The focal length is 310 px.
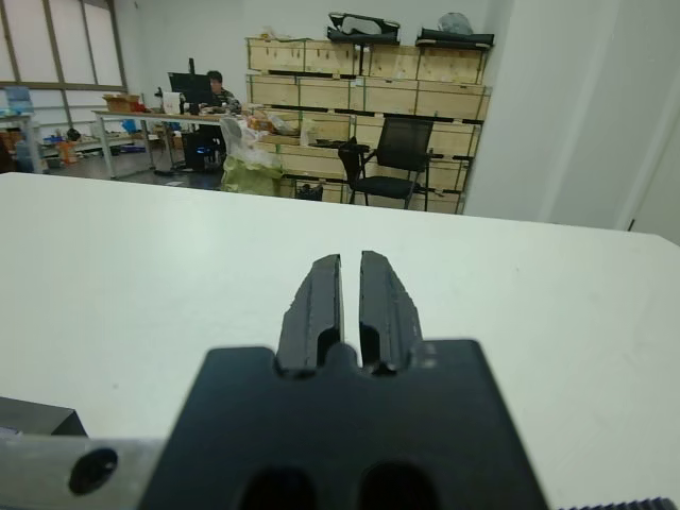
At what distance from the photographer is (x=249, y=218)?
0.511 meters

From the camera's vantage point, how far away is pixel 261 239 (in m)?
0.439

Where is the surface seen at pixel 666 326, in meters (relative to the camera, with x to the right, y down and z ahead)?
(0.313, 0.053, 0.305)

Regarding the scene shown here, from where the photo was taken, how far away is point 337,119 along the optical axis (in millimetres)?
2790

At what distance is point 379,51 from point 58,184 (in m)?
2.675

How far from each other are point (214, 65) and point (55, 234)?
15.798ft

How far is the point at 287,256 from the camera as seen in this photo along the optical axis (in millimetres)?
395

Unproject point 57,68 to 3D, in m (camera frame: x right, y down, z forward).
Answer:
(-3.699, -2.579, 3.805)

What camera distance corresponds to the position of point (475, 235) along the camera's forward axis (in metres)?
0.505

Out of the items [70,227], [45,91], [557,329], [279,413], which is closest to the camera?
[279,413]

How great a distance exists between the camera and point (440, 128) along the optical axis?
2553 millimetres

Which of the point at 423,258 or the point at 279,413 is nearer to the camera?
the point at 279,413

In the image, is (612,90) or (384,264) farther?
(612,90)

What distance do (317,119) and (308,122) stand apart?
0.082 meters

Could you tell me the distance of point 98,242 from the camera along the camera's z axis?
0.393 meters

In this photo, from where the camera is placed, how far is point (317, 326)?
81 mm

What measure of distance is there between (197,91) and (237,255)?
3808mm

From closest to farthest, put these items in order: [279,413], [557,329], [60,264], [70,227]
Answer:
[279,413] → [557,329] → [60,264] → [70,227]

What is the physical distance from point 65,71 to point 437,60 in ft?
15.263

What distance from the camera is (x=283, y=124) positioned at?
2813 mm

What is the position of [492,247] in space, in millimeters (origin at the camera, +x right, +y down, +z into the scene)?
(208, -38, 464)

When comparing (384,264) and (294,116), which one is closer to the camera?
(384,264)

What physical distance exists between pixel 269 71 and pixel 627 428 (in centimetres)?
333.8
